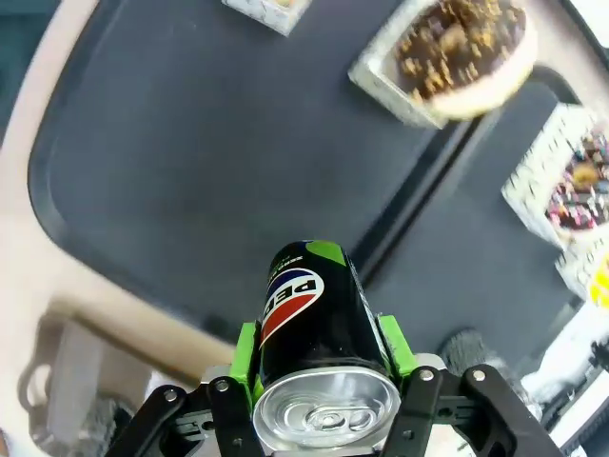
<question>The spot at pixel (115, 355) is how far from the spot at pixel (378, 121) (cm)? Number only.</question>
<answer>29.7</answer>
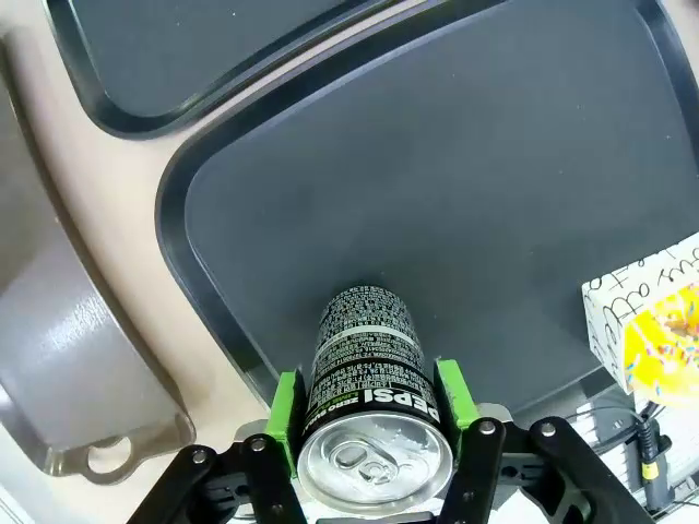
<question>The spot at pixel (249, 174) is how far from the spot at pixel (91, 128) (cm)? Number only.</question>
<answer>11.8</answer>
